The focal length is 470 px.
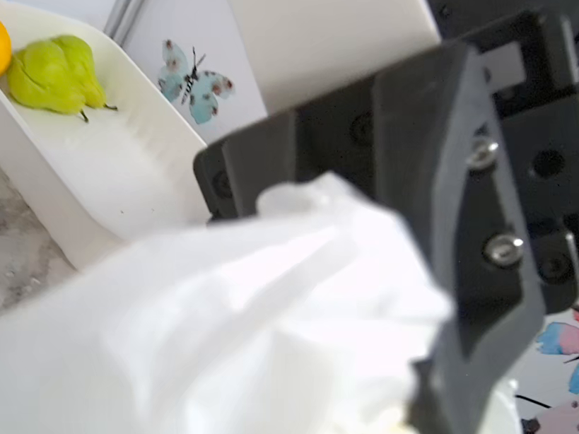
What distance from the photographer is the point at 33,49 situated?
495 mm

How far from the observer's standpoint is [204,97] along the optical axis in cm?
80.5

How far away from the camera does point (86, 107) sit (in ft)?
1.976

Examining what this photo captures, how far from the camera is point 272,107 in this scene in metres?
0.118

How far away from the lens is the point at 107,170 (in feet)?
1.777

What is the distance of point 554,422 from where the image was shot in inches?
16.58

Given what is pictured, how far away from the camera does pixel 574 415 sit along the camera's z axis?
410 millimetres

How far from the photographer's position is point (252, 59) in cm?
11.2

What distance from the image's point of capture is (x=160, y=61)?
81.6 cm
